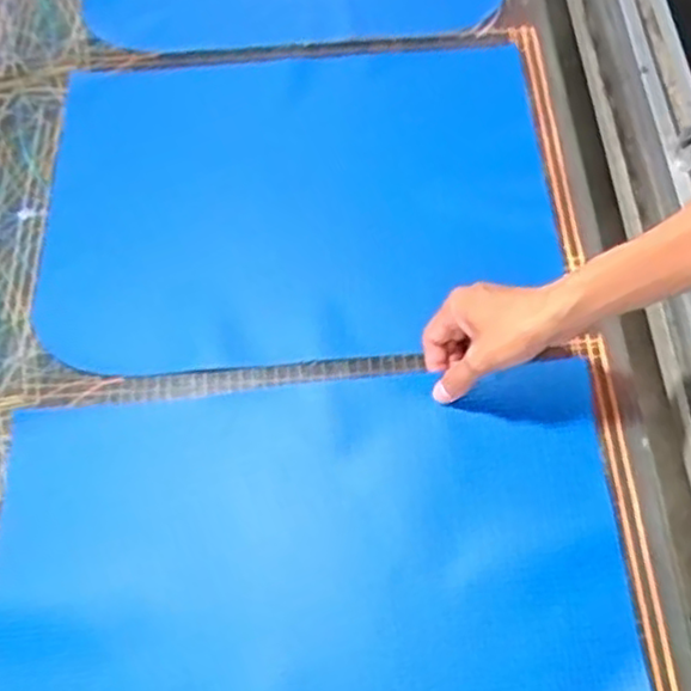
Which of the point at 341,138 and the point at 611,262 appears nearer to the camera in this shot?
the point at 611,262

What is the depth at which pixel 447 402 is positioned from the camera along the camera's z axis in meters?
0.67

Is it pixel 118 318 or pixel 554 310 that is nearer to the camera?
pixel 554 310

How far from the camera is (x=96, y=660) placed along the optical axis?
60.4cm

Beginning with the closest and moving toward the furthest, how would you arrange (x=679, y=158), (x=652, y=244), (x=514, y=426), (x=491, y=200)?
(x=652, y=244)
(x=514, y=426)
(x=679, y=158)
(x=491, y=200)

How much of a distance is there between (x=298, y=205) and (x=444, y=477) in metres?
0.36

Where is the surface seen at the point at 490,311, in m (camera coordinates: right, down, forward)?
(0.111, -0.026, 0.619)

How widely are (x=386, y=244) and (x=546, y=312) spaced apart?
288 mm

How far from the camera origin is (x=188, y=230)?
2.798 feet

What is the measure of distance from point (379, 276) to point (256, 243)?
5.23 inches

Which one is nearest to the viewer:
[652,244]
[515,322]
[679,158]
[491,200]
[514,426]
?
[652,244]

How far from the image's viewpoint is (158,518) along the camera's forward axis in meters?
0.66

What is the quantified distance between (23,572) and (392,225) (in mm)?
461

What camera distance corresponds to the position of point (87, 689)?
0.59 m

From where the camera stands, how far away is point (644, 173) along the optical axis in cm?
77.6

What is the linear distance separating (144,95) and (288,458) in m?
0.47

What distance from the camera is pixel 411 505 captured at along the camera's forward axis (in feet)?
2.09

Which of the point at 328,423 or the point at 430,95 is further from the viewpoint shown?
the point at 430,95

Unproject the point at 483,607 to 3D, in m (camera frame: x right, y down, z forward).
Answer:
(0.103, 0.196, 0.601)

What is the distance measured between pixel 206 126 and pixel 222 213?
105 millimetres

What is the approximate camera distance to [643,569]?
60.0cm

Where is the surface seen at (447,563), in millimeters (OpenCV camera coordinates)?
(78, 166, 617)

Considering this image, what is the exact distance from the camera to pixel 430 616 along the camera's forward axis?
1.964ft
